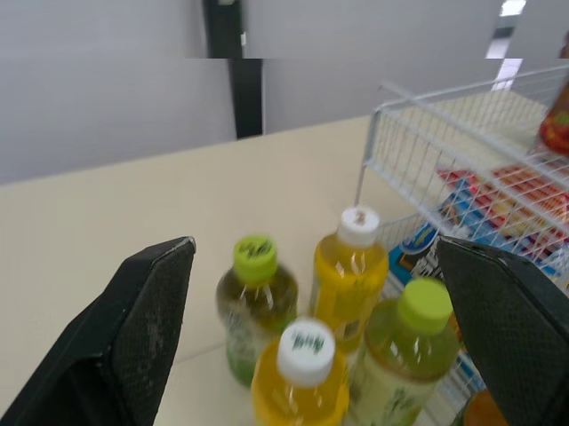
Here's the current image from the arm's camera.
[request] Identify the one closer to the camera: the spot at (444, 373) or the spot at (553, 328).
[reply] The spot at (553, 328)
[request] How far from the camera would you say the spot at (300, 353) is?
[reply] Roughly 0.186 m
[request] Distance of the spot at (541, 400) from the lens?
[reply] Roughly 0.063 m
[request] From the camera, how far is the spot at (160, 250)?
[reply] Roughly 0.083 m
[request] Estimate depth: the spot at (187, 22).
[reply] Roughly 0.634 m
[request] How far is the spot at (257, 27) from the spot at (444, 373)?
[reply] Roughly 0.695 m
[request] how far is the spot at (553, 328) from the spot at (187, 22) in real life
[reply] Roughly 0.723 m
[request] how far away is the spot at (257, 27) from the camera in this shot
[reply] Roughly 0.696 m
